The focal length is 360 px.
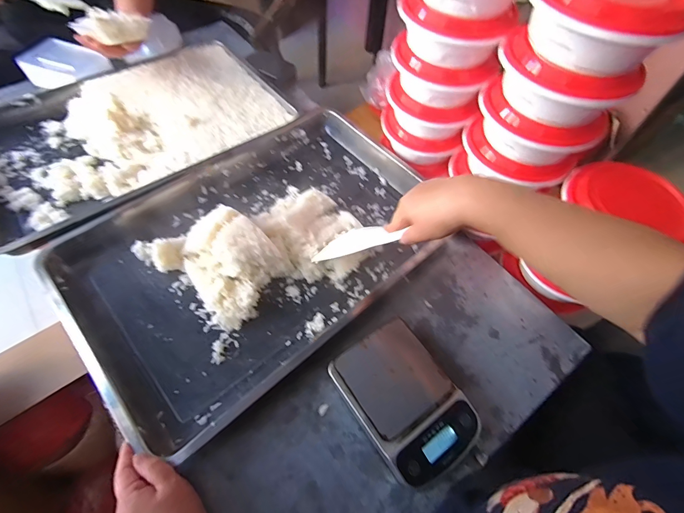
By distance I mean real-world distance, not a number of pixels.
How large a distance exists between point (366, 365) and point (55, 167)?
0.675 m

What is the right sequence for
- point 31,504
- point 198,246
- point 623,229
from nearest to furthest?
point 623,229, point 198,246, point 31,504

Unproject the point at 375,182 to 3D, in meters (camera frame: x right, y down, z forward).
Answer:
(0.067, -0.147, 0.711)

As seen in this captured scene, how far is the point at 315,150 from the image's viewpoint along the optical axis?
0.746 meters

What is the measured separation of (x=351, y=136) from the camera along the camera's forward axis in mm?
736

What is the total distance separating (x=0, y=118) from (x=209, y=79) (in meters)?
0.424

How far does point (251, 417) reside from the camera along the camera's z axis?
474mm

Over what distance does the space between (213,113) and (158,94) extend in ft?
0.454

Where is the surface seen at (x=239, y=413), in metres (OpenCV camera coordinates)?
(-0.128, 0.196, 0.444)

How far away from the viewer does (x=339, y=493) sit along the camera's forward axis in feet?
1.460

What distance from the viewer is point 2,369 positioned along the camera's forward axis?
687 mm

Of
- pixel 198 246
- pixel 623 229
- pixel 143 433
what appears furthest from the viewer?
pixel 198 246

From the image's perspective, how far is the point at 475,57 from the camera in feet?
1.626

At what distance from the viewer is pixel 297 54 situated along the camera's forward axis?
1.721m

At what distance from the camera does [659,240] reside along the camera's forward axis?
291 mm

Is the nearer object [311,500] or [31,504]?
[311,500]

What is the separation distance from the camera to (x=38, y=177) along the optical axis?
66.9cm

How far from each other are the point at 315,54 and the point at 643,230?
5.705 feet

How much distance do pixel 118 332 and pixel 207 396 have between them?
16.7 cm

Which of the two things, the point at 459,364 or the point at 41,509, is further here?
the point at 41,509

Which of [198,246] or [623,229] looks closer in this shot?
[623,229]

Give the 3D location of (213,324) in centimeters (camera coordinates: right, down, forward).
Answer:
(-19.4, 10.2, 53.9)

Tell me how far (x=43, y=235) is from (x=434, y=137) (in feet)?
2.175
